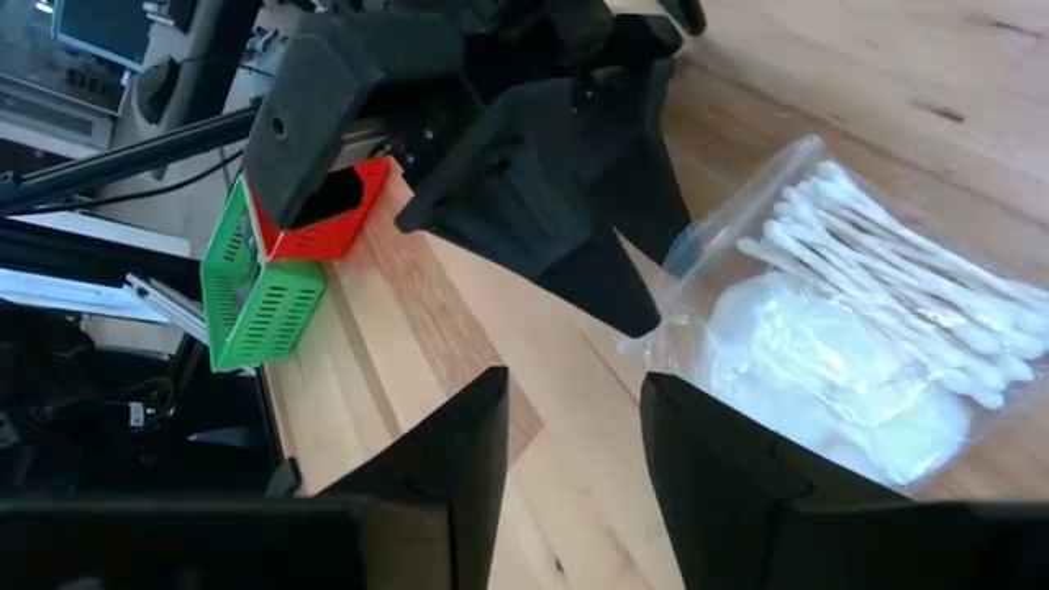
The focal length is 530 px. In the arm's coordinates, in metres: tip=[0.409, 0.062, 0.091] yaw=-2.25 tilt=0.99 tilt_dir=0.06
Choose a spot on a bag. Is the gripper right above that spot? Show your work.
Bag: pixel (853, 330)
Going straight down, the gripper lands at: (772, 416)
Offset right in the picture ≈ 0.028 m
Offset up in the picture ≈ 0.025 m
Picture right, in the arm's axes = (cos(yaw), sin(yaw)) = (cos(-2.25), sin(-2.25)) = (-0.628, -0.778)
Picture up, in the arm's axes = (-sin(yaw), cos(yaw)) = (0.778, -0.628)
Move = offset right * picture right + offset up * picture up = 0.028 * (-0.628, -0.778) + 0.025 * (0.778, -0.628) = (0.002, -0.037) m
Goal = tip + move = (0.409, 0.062) + (0.002, -0.037) = (0.411, 0.025) m
Distance to move = sqrt(0.002^2 + (-0.037)^2) = 0.037 m
Lined up (within 0.02 m)? 0.037 >= 0.02, so no
